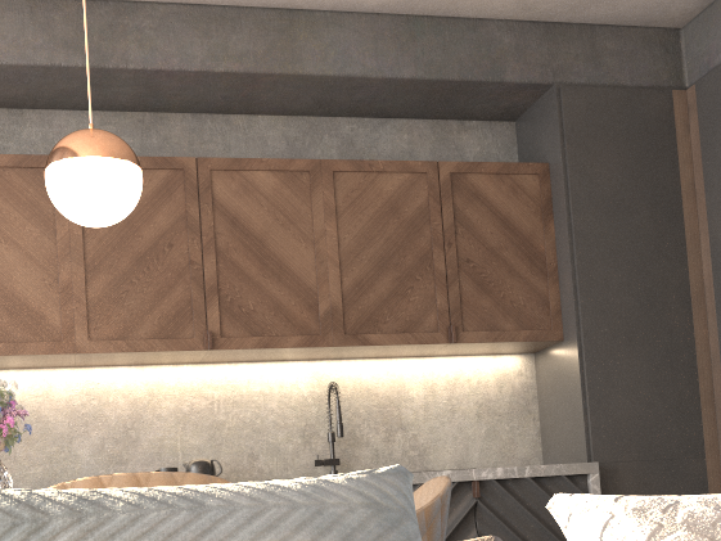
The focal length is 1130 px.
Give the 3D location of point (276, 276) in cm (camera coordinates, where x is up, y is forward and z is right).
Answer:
(-3, 515, -37)

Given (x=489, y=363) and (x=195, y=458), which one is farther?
(x=489, y=363)

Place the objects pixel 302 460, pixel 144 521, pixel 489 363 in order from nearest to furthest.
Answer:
1. pixel 144 521
2. pixel 302 460
3. pixel 489 363

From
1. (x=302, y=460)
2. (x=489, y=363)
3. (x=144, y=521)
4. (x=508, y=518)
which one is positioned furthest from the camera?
(x=489, y=363)

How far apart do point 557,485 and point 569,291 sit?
933 mm

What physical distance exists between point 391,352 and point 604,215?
1190mm

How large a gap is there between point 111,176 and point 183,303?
2.24m

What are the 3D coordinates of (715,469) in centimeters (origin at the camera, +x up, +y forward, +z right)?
(-93, 530, 168)

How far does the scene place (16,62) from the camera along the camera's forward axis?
194 inches

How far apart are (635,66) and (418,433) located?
2052 mm

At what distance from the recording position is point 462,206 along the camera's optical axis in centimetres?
546

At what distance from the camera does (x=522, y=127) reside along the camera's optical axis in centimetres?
595

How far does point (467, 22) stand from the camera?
5.53 m

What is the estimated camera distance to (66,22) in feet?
16.5

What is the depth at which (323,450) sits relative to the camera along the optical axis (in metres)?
5.36

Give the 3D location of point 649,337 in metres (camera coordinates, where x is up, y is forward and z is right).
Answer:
(-0.31, 5.38, 1.36)

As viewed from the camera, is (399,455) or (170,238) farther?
(399,455)

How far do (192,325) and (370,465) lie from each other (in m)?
1.13

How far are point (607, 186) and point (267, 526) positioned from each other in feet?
15.2

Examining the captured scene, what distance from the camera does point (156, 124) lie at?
5.54 m

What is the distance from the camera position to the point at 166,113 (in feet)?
18.2

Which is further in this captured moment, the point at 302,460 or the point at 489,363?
the point at 489,363

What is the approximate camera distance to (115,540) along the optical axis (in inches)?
41.3
